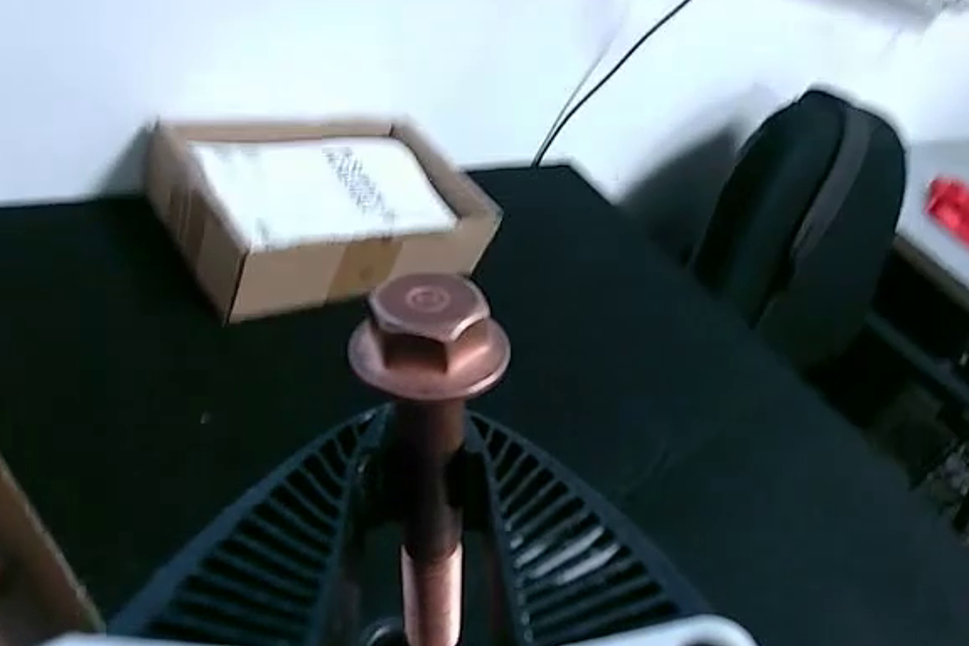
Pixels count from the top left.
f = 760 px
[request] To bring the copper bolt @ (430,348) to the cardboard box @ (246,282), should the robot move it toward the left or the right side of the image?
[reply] left
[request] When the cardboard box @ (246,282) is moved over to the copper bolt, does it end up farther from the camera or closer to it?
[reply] closer
